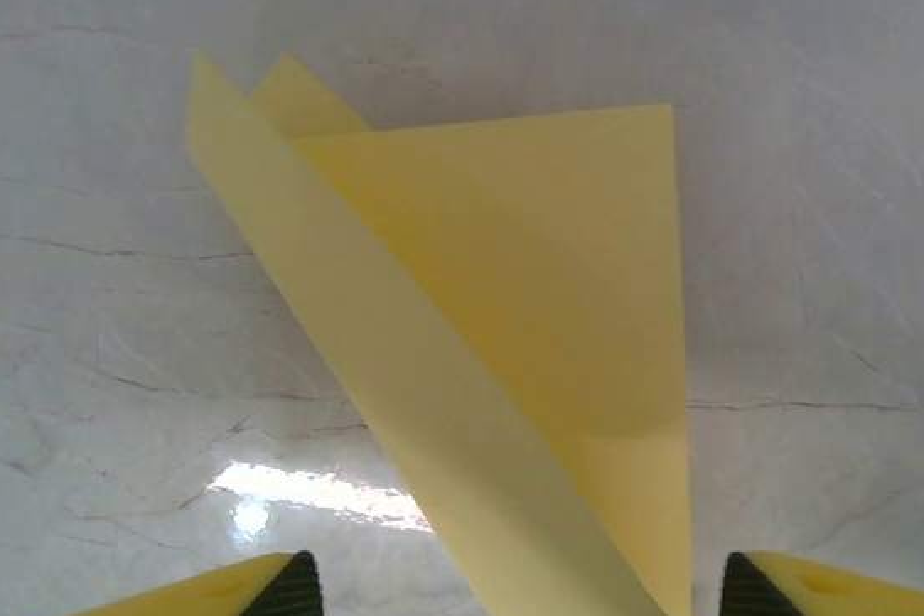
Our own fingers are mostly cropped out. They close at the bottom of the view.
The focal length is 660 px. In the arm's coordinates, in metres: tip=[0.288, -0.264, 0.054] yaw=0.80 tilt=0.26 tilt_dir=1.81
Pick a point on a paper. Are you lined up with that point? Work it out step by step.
Paper: pixel (479, 274)
Going straight down, the gripper lands at: (502, 524)
Gap right in the picture ≈ -0.002 m
Gap up in the picture ≈ 0.040 m
Picture right, in the arm's axes = (cos(yaw), sin(yaw)) = (cos(0.80), sin(0.80)) = (0.697, 0.717)
Picture up, in the arm's axes = (-sin(yaw), cos(yaw)) = (-0.717, 0.697)
Move = gap right × picture right + gap up × picture up = -0.002 × (0.697, 0.717) + 0.040 × (-0.717, 0.697) = (-0.030, 0.026) m
Target = tip + move = (0.288, -0.264) + (-0.030, 0.026) = (0.258, -0.238) m
Distance to move = √((-0.030)² + 0.026²) = 0.040 m
Lined up (within 0.02 m)? 0.040 ≥ 0.02, so no
